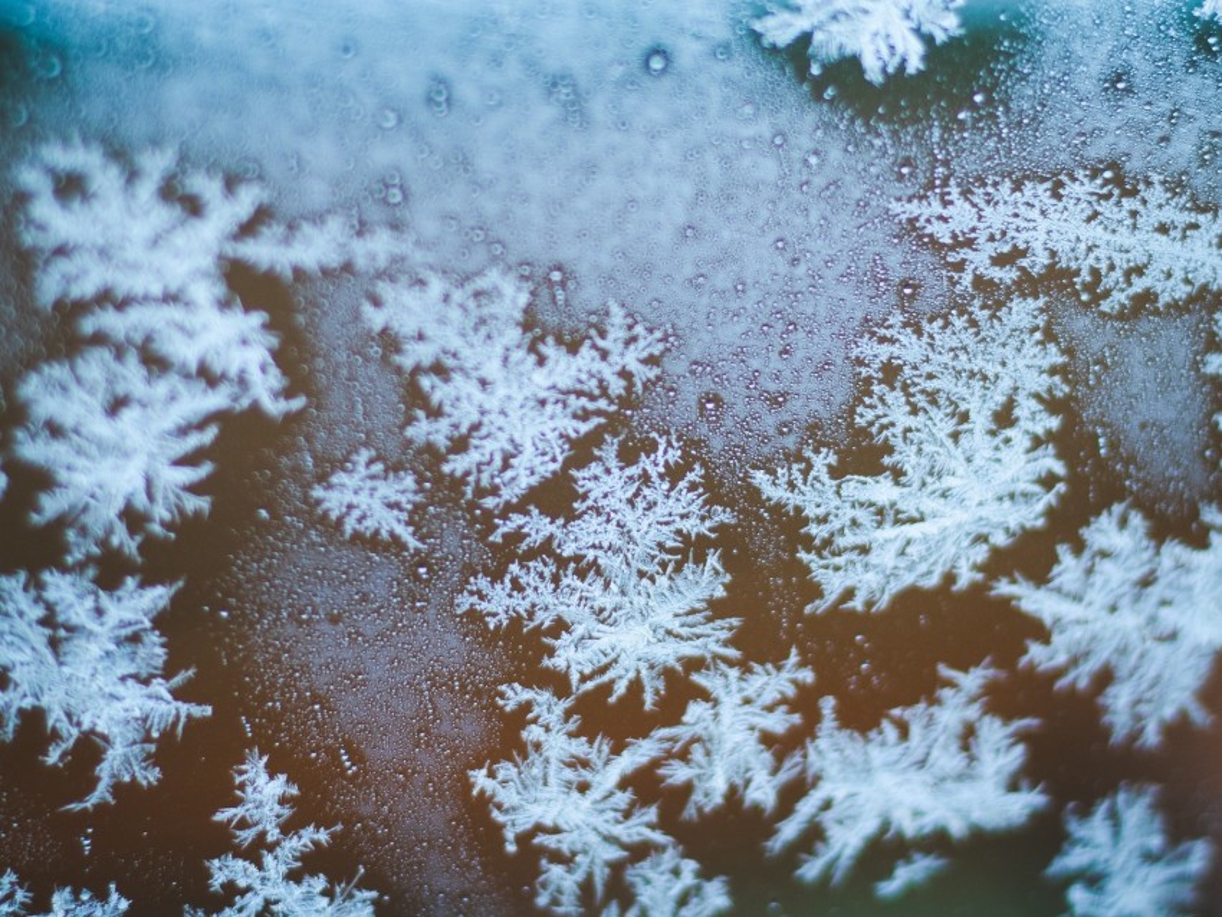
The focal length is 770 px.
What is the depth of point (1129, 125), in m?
0.042
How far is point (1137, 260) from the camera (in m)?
0.042
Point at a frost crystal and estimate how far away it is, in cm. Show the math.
Pixel: (936, 459)
Edges: (821, 608), (1040, 306)
Size in pixels = sqrt((1040 - 821)^2 + (608 - 306)^2) = 373 px
Real size: about 2.0 cm
Distance from the camera = focal length * real size / size in pixels = 770 * 2.0 / 373 = 4.1 cm
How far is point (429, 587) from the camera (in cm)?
4.1
